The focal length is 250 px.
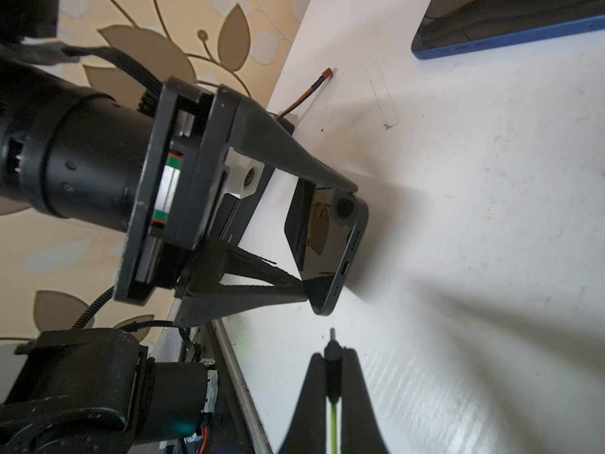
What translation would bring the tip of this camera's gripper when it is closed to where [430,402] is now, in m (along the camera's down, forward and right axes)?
(0.030, 0.023, 0.052)

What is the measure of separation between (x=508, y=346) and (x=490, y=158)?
85 millimetres

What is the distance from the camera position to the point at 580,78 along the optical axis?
0.10 m

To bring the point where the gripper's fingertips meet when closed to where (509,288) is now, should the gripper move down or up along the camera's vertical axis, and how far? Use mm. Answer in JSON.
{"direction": "up", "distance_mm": 24}

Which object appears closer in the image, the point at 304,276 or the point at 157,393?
the point at 304,276

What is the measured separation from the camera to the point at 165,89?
10.6 centimetres

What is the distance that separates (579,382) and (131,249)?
0.606ft

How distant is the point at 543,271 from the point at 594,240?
0.02 metres

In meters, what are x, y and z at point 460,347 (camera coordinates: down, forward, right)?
(0.053, 0.114, 0.075)

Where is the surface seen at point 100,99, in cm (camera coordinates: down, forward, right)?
(-6.0, 13.8, -10.1)

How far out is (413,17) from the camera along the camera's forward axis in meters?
0.21

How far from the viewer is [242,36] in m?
0.52

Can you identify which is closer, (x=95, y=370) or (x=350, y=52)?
(x=95, y=370)

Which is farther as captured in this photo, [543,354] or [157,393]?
[157,393]

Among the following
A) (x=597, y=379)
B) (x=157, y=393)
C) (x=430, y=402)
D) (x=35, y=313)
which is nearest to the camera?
(x=597, y=379)

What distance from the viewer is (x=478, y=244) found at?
118 millimetres

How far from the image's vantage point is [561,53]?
110mm

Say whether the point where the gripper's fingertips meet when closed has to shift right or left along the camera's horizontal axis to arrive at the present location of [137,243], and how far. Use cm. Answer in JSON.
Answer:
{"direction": "left", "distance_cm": 8.4}

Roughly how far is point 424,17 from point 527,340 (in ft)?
0.71

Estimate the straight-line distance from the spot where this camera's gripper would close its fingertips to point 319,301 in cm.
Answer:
6.2

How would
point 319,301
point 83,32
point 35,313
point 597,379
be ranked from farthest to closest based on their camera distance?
point 35,313 > point 83,32 > point 319,301 > point 597,379

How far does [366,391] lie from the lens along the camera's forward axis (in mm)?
75

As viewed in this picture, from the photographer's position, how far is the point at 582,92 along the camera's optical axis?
10.0 centimetres

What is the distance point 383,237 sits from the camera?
166 millimetres

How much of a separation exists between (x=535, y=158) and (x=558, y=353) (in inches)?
3.07

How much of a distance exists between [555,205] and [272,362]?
221 millimetres

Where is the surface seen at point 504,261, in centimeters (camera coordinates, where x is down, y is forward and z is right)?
(1.5, 10.7, 9.2)
